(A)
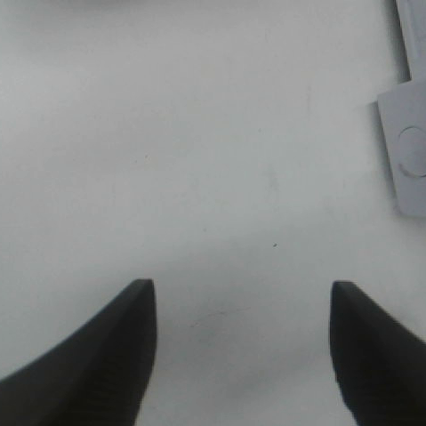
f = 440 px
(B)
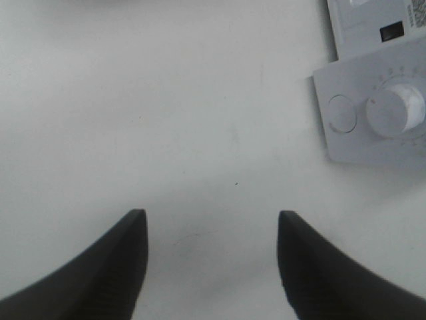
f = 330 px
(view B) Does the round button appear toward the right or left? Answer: right
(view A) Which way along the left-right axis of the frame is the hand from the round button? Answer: left
